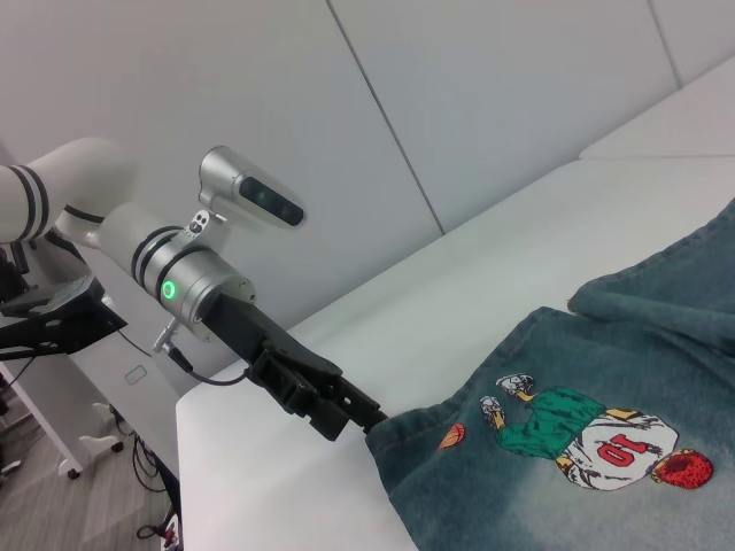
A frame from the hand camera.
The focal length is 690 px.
I want to know how far the spot at pixel [218, 427] is from the spot at pixel [557, 443]. I need it in inches. Round it. Number only.

16

Estimate depth: the spot at pixel [579, 33]. I need it in inches. Round it. Number only.

36

Looking at this photo, what's the depth of the spot at pixel [424, 78] (inches)? Round it. Number only.

34

What is the depth value of the spot at pixel [198, 129] (inches)? Round it. Number only.

32

Is the spot at pixel [557, 443] or the spot at pixel [341, 227] the nearer one?

spot at pixel [557, 443]

From where this photo was taken, how far away is the spot at pixel [218, 427] (inches)? Round it. Number only.

28

Determine whether the spot at pixel [358, 160] is positioned at a distance of less than 20 in from the camera.

No

